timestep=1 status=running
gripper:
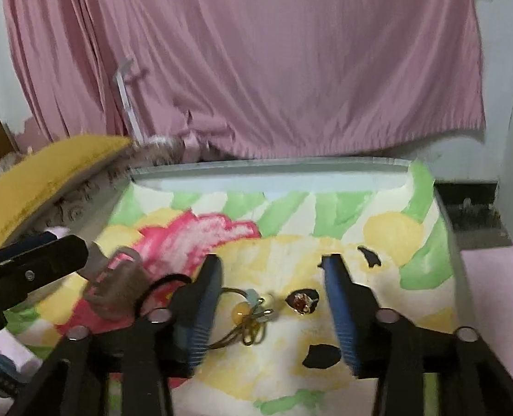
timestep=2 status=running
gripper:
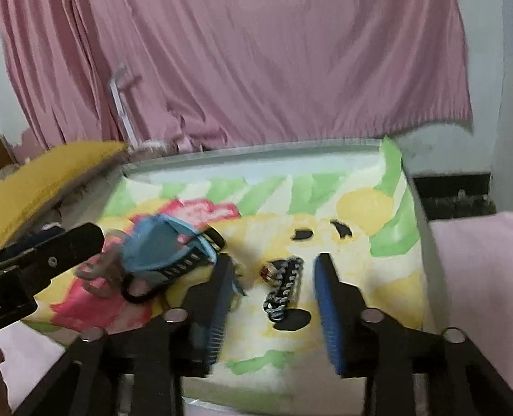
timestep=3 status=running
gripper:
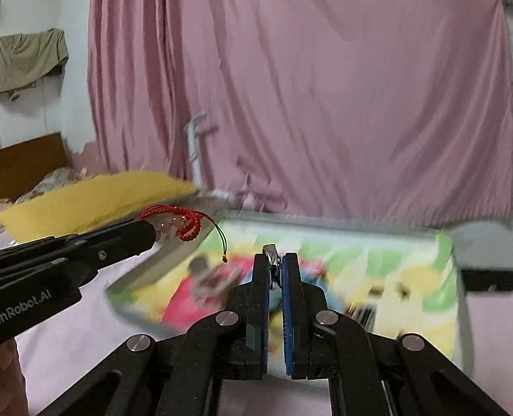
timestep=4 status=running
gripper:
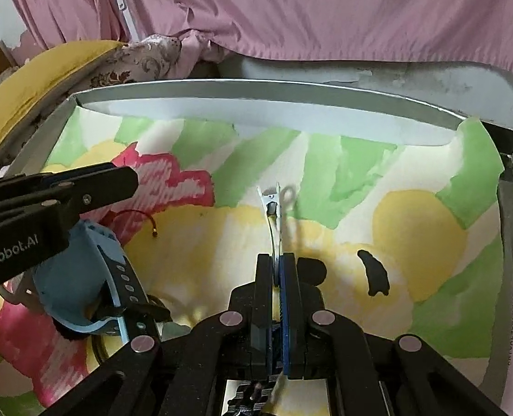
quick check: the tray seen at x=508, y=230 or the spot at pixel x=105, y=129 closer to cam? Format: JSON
{"result": "tray seen at x=508, y=230"}
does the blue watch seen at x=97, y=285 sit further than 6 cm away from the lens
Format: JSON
{"result": true}
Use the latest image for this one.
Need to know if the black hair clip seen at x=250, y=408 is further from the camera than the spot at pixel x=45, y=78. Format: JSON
{"result": false}
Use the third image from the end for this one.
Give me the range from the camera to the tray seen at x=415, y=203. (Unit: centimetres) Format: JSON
{"result_cm": 18.3}
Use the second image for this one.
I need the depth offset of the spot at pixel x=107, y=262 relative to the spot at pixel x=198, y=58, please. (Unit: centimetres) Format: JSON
{"result_cm": -85.6}
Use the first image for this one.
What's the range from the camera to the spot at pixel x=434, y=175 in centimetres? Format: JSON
{"result_cm": 108.8}
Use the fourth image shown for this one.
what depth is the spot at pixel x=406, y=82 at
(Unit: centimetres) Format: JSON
{"result_cm": 89.6}
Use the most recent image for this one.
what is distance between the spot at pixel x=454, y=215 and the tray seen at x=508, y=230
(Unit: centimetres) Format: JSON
{"result_cm": 3.5}
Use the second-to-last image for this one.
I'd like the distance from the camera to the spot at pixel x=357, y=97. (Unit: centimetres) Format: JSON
{"result_cm": 105.2}
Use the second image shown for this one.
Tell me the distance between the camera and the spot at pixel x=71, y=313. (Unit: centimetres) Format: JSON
{"result_cm": 19.0}
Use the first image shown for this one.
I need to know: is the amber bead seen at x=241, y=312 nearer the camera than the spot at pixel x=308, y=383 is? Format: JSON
{"result": false}
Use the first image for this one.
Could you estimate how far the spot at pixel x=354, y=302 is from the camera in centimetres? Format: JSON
{"result_cm": 8.7}
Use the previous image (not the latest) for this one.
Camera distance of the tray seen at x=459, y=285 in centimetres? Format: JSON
{"result_cm": 22.5}
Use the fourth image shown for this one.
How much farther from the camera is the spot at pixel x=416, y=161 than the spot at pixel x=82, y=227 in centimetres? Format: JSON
{"result_cm": 3.3}
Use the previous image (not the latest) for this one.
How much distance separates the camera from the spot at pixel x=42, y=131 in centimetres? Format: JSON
{"result_cm": 208.4}
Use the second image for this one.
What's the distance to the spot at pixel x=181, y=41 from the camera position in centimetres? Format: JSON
{"result_cm": 102.4}
